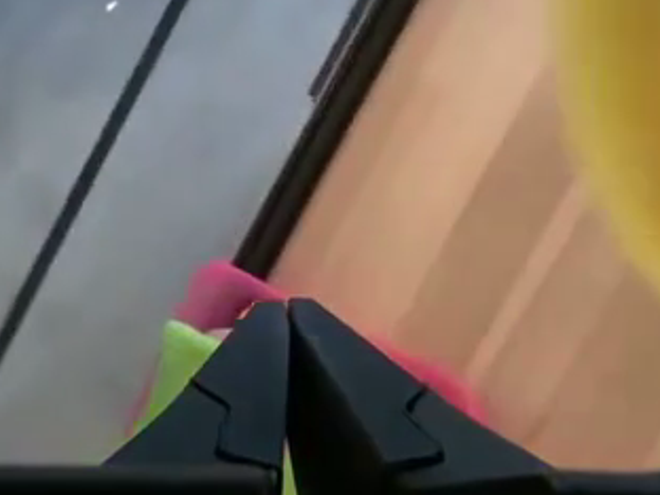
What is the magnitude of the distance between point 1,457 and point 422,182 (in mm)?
1716

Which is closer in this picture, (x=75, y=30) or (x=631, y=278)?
(x=631, y=278)

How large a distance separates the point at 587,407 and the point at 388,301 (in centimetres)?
12.2

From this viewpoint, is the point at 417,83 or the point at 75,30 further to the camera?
the point at 75,30

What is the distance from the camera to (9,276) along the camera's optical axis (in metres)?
1.93

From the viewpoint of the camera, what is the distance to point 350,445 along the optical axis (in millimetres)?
70

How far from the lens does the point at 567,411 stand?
375 millimetres

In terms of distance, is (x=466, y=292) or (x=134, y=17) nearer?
(x=466, y=292)

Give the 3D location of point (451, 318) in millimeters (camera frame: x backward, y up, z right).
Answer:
(-414, -40, 68)

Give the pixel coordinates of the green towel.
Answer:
(178,364)

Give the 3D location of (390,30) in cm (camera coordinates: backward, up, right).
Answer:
(-47.6, 14.9, 4.0)

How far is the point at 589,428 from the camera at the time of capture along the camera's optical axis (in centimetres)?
36.9

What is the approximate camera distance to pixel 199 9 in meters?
1.82

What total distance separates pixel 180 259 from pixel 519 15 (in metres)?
1.29

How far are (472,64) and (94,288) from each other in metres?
1.49

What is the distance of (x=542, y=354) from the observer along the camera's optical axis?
38.7 cm

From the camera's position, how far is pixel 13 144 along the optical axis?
2086mm

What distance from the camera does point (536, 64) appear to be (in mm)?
430
